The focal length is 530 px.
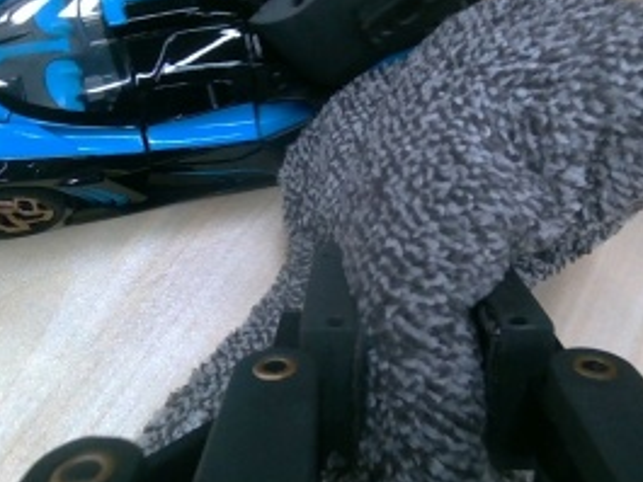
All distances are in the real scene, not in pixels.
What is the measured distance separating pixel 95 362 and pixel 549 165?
0.333 feet

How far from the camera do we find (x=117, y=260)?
0.129 m

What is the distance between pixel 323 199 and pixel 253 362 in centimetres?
3.6

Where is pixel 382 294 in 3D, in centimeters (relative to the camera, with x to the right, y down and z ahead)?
(0.9, 0.8, 7.7)

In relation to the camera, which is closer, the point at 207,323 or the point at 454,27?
the point at 454,27

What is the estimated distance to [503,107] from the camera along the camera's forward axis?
3.10 inches

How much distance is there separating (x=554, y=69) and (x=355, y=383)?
56 millimetres

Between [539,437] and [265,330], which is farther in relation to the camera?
[265,330]

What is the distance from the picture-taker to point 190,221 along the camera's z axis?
0.135 meters

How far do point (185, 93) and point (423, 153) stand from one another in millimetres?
62

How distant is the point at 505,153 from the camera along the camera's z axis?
0.254 feet

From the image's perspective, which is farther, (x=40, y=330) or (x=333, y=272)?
(x=40, y=330)

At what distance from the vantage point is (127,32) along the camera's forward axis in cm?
11.5

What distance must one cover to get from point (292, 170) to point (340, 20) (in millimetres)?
32

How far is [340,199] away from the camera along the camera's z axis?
0.298ft

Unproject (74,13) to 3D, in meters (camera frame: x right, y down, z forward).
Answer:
(-0.054, -0.050, 0.119)

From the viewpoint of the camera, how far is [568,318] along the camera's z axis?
0.142 metres

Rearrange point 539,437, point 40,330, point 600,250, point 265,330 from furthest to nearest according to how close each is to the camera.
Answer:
point 600,250 → point 40,330 → point 265,330 → point 539,437

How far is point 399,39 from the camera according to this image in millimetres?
93

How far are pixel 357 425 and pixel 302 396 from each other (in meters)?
0.017

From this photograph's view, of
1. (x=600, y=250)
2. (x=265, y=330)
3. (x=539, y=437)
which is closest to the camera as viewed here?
(x=539, y=437)

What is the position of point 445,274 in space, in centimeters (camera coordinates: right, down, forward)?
(1.8, 0.5, 7.5)

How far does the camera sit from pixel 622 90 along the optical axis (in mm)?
75
